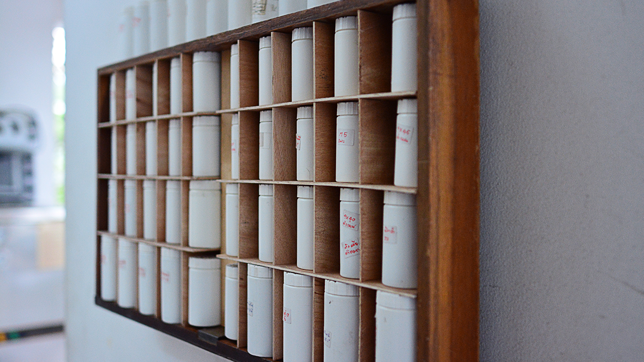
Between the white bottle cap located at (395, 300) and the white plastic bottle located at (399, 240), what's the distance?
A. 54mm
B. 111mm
A
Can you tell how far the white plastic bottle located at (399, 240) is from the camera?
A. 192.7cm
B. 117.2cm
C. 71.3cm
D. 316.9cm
C
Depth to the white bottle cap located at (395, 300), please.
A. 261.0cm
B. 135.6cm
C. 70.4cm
C
